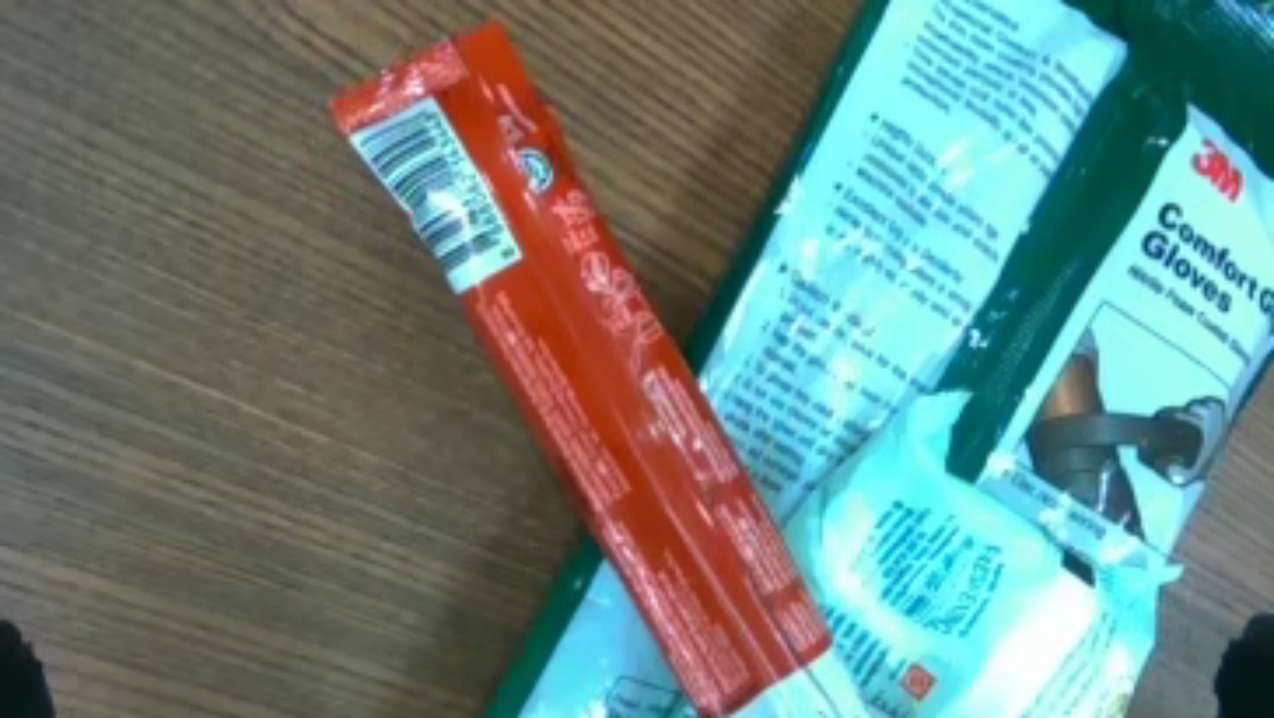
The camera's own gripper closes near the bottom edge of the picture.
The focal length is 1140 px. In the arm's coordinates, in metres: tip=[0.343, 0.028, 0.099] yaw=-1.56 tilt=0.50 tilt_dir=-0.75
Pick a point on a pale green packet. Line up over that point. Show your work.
Pale green packet: pixel (1100, 71)
Spot straight below the gripper: (407, 413)
Offset right in the image ≈ 0.140 m
Offset up in the image ≈ 0.064 m
Image right, in the arm's axes = (cos(yaw), sin(yaw)) = (cos(-1.56), sin(-1.56)) = (0.011, -1.000)
Image up, in the arm's axes = (-sin(yaw), cos(yaw)) = (1.000, 0.011)
Move = offset right × image right + offset up × image up = 0.140 × (0.011, -1.000) + 0.064 × (1.000, 0.011) = (0.066, -0.139) m
Goal = tip + move = (0.343, 0.028) + (0.066, -0.139) = (0.409, -0.111) m
Distance to move = √(0.066² + (-0.139)²) = 0.154 m
Lined up to begin with (within 0.02 m)? 0.154 ≥ 0.02, so no
